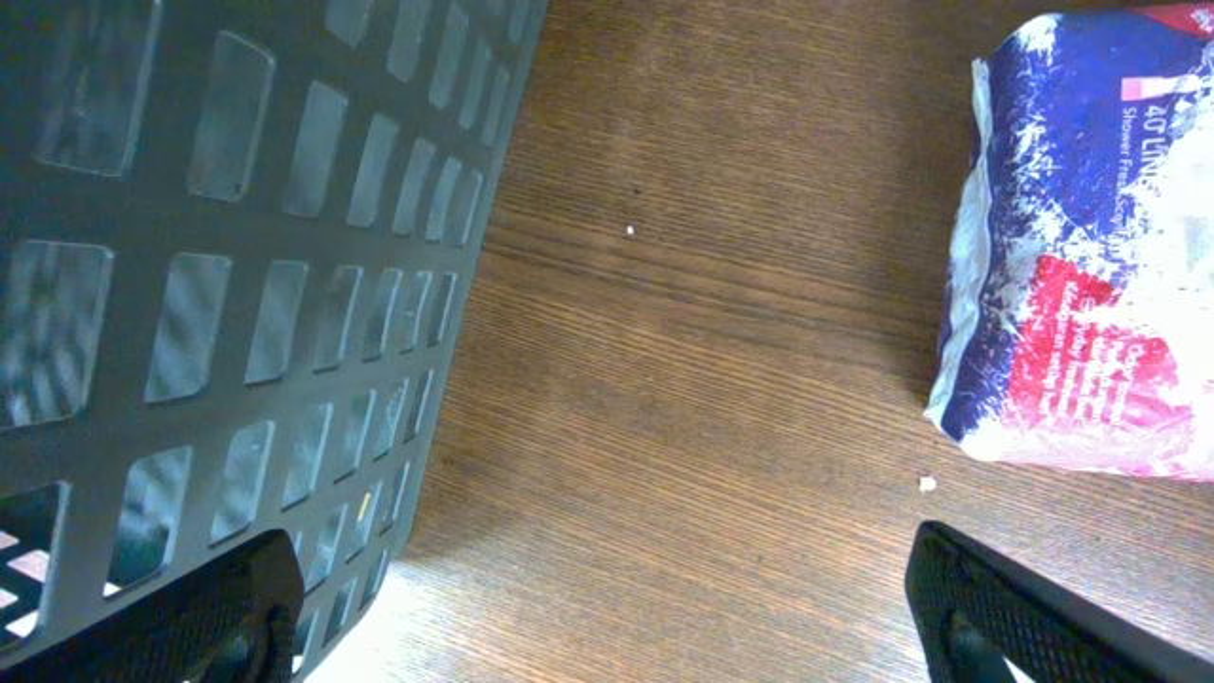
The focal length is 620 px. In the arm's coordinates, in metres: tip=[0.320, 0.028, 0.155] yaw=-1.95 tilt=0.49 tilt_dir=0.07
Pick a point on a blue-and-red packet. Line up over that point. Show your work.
Blue-and-red packet: pixel (1082, 266)
Going straight down, the gripper lands at: (696, 417)
Offset right in the image ≈ 0.112 m
Offset up in the image ≈ 0.056 m
Image right, in the arm's axes = (cos(yaw), sin(yaw)) = (cos(-1.95), sin(-1.95)) = (-0.370, -0.929)
Image up, in the arm's axes = (-sin(yaw), cos(yaw)) = (0.929, -0.370)
Move = offset right × image right + offset up × image up = 0.112 × (-0.370, -0.929) + 0.056 × (0.929, -0.370) = (0.011, -0.125) m
Target = tip + move = (0.320, 0.028) + (0.011, -0.125) = (0.331, -0.097) m
Length of the move = √(0.011² + (-0.125)²) = 0.125 m
Lined up already (within 0.02 m)? 0.125 ≥ 0.02, so no
